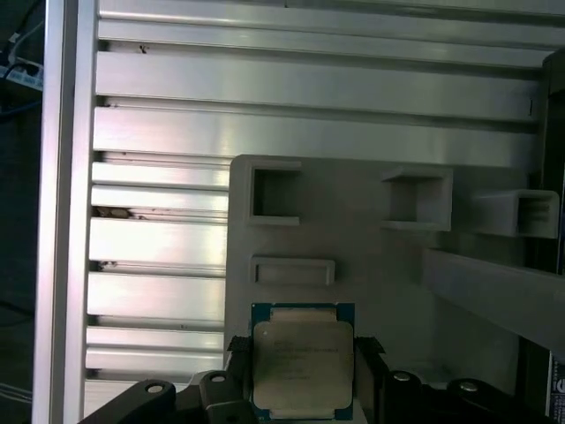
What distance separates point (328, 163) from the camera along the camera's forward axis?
0.249m

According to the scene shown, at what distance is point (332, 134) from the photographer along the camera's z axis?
25.4 cm

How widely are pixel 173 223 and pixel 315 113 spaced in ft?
0.430

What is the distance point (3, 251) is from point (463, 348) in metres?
1.279

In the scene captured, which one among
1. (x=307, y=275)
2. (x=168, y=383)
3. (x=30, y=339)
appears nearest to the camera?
(x=168, y=383)

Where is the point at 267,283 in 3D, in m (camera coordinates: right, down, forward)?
(-0.010, 0.046, 0.240)

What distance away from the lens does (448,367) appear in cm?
25.6

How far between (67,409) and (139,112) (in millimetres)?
223

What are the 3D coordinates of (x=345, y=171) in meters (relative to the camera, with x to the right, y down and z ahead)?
(0.045, -0.032, 0.249)

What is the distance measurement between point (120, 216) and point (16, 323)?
3.717ft

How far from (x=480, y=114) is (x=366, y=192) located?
106 millimetres

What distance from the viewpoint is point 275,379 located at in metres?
0.142

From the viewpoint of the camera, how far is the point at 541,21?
25.8 cm

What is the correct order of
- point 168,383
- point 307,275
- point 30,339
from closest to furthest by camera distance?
point 168,383
point 307,275
point 30,339

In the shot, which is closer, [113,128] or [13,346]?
[113,128]

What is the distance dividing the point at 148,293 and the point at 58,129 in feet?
0.442

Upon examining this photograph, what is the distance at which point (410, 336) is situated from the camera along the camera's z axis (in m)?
0.255

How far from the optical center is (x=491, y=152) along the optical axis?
258mm

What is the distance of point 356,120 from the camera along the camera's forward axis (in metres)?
0.256

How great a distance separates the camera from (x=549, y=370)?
247mm

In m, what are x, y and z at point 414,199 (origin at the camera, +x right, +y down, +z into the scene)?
(0.095, -0.012, 0.250)

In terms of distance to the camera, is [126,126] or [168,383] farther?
[126,126]

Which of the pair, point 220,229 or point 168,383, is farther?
point 220,229
